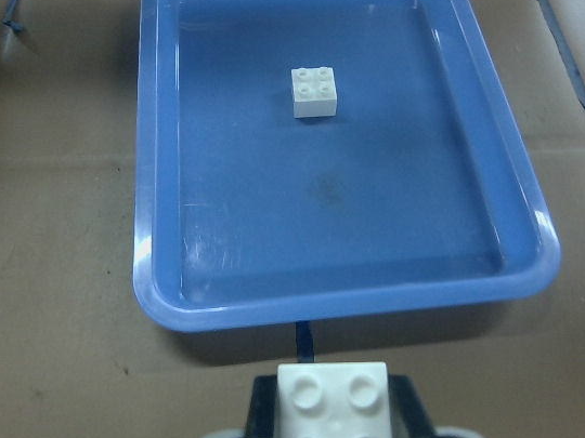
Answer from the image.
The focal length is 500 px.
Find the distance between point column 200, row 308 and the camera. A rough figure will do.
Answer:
Approx. 29 centimetres
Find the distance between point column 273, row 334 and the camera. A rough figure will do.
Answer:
Approx. 32 centimetres
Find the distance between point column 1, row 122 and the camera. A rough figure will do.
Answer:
Approx. 39 centimetres
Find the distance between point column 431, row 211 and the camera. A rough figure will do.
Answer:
Approx. 36 centimetres
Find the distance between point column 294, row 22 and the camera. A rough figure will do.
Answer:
Approx. 44 centimetres
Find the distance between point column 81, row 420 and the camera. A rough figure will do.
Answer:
Approx. 30 centimetres
